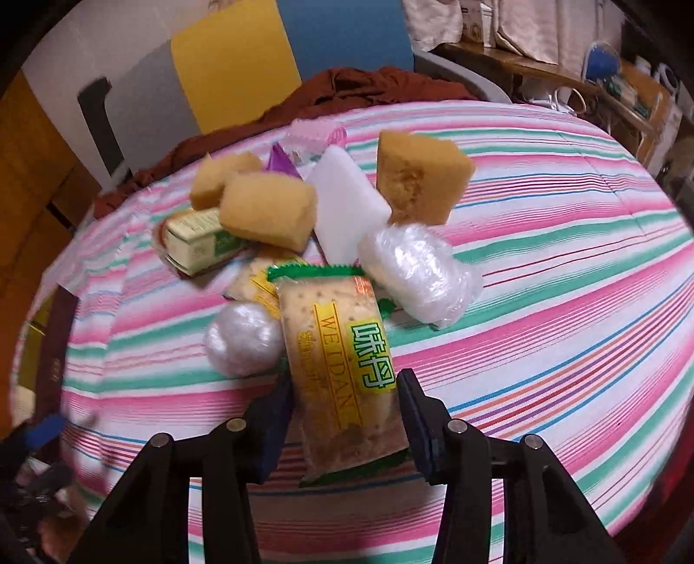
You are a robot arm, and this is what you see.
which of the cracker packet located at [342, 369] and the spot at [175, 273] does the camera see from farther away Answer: The spot at [175, 273].
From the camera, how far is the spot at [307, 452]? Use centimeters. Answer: 9.5cm.
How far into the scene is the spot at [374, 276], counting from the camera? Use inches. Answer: 5.0in.
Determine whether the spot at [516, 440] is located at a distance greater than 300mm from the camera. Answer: No.
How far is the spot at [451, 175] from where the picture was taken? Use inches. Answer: 5.5in.
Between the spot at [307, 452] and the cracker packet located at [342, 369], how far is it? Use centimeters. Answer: 3.8cm.
